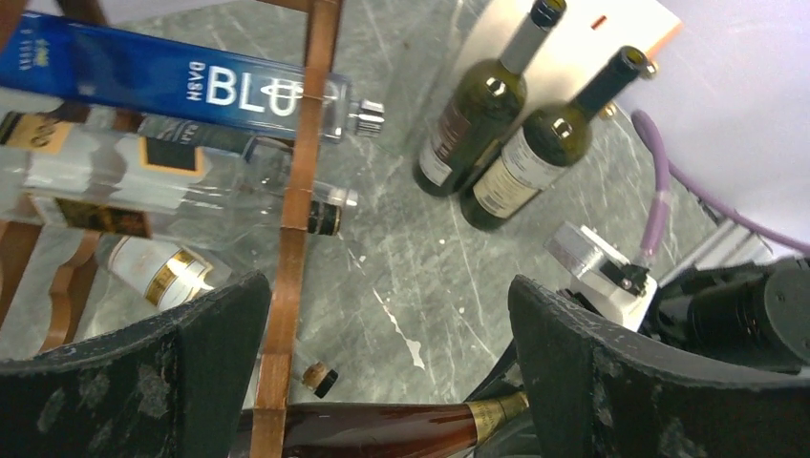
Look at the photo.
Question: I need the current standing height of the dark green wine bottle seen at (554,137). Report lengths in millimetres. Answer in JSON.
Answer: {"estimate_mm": 290}

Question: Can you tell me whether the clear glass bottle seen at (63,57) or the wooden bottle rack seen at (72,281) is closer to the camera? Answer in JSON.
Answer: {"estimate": "clear glass bottle"}

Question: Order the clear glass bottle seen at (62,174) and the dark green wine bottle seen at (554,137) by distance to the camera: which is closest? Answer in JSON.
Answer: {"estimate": "clear glass bottle"}

